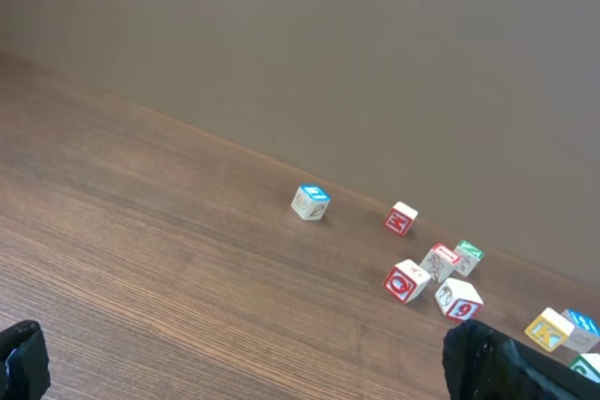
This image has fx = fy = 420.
If you stood in front of the camera looking at it, would the yellow-faced cube @ (551, 328) be on your left? yes
Starting at the yellow-faced cube @ (551, 328) and applying the offset to the white cube @ (311, 200) twice, on which side of the white cube @ (311, 200) do you land, right or left? left
